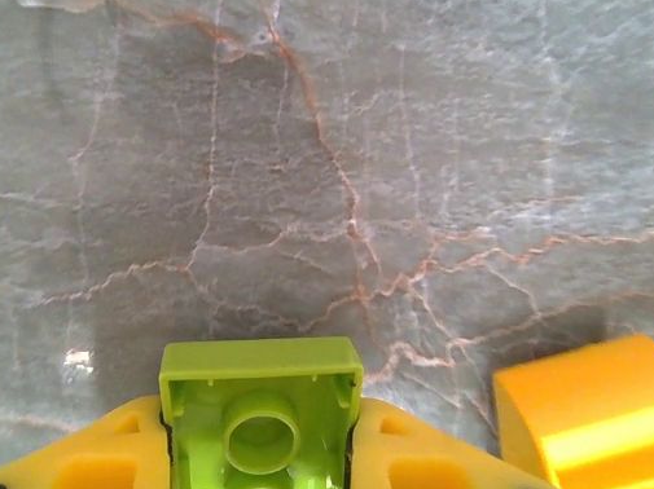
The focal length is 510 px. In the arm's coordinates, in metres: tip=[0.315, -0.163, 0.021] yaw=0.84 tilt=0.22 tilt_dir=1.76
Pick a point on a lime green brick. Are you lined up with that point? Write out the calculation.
Lime green brick: at (259, 431)
Going straight down, the gripper lands at: (259, 432)
Offset right in the image ≈ -0.001 m
Offset up in the image ≈ 0.007 m
Image right, in the arm's axes = (cos(yaw), sin(yaw)) = (cos(0.84), sin(0.84)) = (0.667, 0.745)
Image up, in the arm's axes = (-sin(yaw), cos(yaw)) = (-0.745, 0.667)
Move = offset right · image right + offset up · image up = -0.001 · (0.667, 0.745) + 0.007 · (-0.745, 0.667) = (-0.006, 0.004) m
Target = tip + move = (0.315, -0.163) + (-0.006, 0.004) = (0.309, -0.159) m
Length of the move = √((-0.006)² + 0.004²) = 0.007 m
Lined up (within 0.02 m)? 0.007 < 0.02, so yes
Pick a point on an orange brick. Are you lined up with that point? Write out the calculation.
Orange brick: at (596, 424)
Going straight down, the gripper lands at: (259, 432)
Offset right in the image ≈ 0.060 m
Offset up in the image ≈ 0.002 m
Image right, in the arm's axes = (cos(yaw), sin(yaw)) = (cos(0.84), sin(0.84)) = (0.667, 0.745)
Image up, in the arm's axes = (-sin(yaw), cos(yaw)) = (-0.745, 0.667)
Move = offset right · image right + offset up · image up = 0.060 · (0.667, 0.745) + 0.002 · (-0.745, 0.667) = (0.039, 0.046) m
Target = tip + move = (0.315, -0.163) + (0.039, 0.046) = (0.354, -0.117) m
Length of the move = √(0.039² + 0.046²) = 0.060 m
Lined up (within 0.02 m)? 0.060 ≥ 0.02, so no
